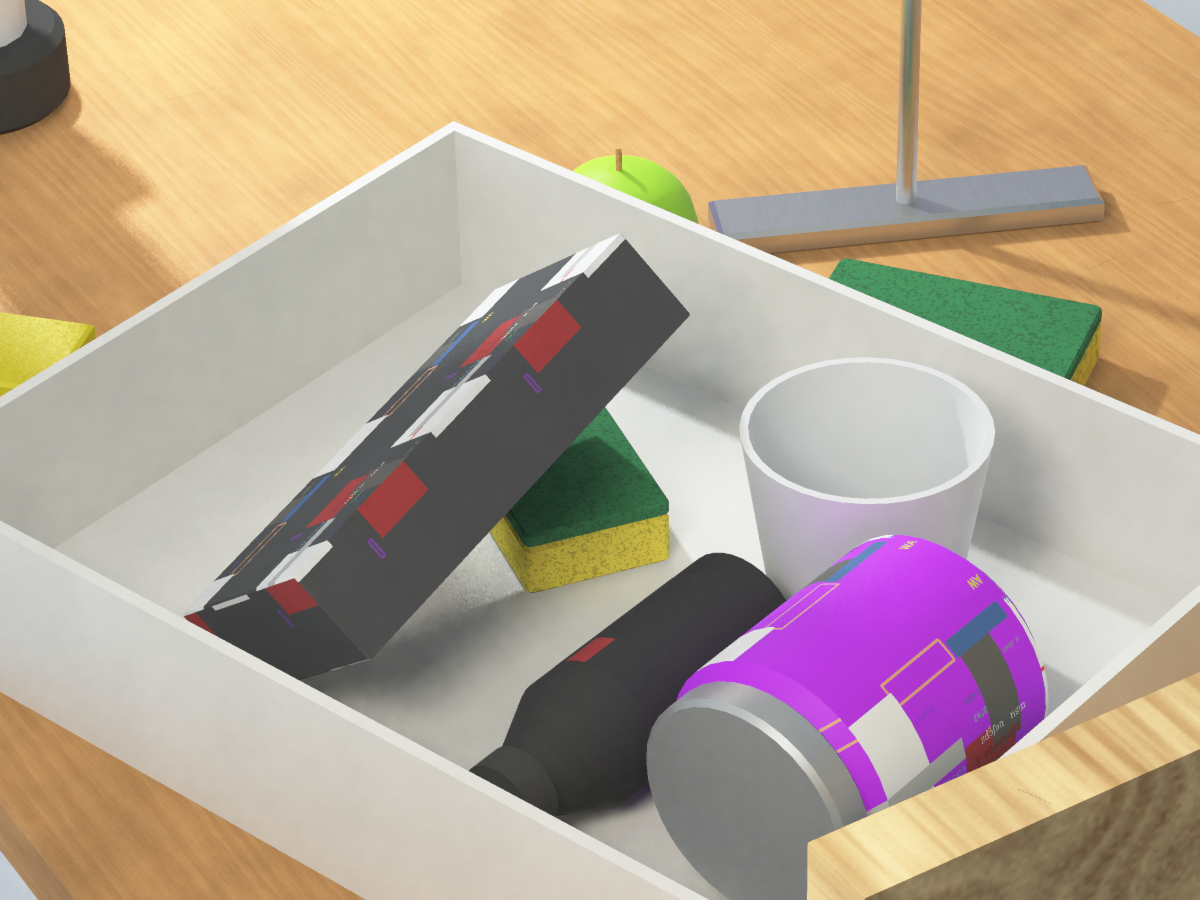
- distance from camera to the bottle at pixel (624, 689): 1.3 meters
- the jar at pixel (841, 712) camera range: 1.2 meters
- 3D distance between the bottle at pixel (624, 689) and the jar at pixel (841, 712): 0.1 meters
- which nearer the cup at pixel (863, 455) or the point at (777, 166): The cup at pixel (863, 455)
- the box at pixel (441, 463) camera depth: 1.3 meters
